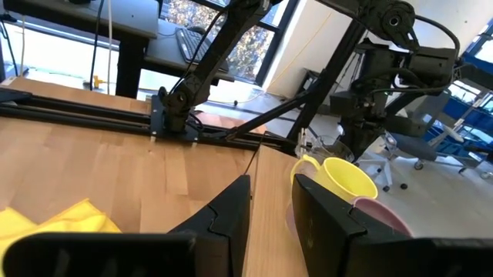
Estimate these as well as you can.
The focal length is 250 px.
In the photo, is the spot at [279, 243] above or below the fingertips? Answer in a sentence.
In the photo, the spot at [279, 243] is below the fingertips.
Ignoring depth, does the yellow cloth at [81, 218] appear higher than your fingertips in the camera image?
No.
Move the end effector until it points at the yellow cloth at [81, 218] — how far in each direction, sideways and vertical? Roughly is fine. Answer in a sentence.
Shift it 28cm to the left and 19cm down.
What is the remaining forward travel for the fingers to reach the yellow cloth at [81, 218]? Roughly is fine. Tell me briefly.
Close to 23cm.
